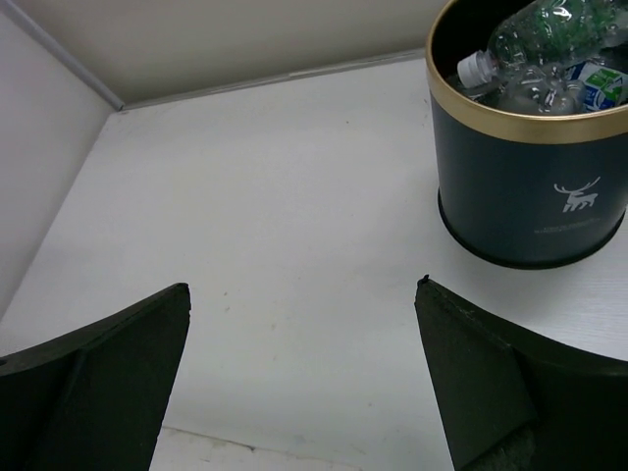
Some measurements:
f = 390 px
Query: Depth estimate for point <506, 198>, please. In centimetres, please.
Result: roughly 38.6 centimetres
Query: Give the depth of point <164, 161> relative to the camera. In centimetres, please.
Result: roughly 85.2 centimetres
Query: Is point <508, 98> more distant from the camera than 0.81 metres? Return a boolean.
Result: false
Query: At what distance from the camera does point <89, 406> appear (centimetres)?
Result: roughly 8.3 centimetres
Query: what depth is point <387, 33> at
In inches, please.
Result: roughly 30.6 inches
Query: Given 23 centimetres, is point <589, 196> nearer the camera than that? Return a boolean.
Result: false
